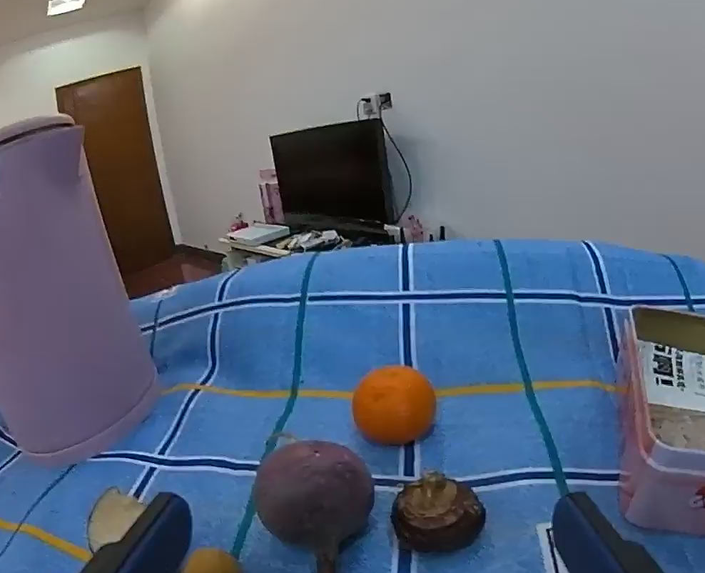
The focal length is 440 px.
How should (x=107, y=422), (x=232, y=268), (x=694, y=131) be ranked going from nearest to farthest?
(x=107, y=422) → (x=694, y=131) → (x=232, y=268)

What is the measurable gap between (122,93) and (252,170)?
2.22m

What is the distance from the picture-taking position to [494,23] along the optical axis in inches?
49.47

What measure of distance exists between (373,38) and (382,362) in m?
1.77

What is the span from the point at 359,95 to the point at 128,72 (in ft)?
10.35

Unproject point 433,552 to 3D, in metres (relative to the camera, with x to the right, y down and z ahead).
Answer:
(0.034, 0.111, 0.158)

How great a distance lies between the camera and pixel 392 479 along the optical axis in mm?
206

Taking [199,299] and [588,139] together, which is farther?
[588,139]

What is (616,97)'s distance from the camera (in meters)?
1.05

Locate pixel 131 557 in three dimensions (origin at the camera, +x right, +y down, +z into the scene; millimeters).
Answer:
(-45, 51, 66)

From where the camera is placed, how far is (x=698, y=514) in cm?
12.8

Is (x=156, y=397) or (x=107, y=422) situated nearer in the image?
(x=107, y=422)

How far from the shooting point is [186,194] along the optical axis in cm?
373.6

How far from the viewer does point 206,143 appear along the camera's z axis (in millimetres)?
3119

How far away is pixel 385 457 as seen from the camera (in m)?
0.22

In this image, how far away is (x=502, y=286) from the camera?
0.32 m

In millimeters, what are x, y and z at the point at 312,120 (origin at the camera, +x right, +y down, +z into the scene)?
(-204, -858, 2125)

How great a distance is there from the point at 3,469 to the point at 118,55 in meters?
4.59

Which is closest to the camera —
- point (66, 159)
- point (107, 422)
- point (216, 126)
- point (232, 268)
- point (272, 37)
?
point (66, 159)

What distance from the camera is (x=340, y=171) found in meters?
1.88

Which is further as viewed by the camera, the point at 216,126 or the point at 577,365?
the point at 216,126

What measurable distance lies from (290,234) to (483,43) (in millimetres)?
1325

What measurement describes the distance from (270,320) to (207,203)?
11.001 feet
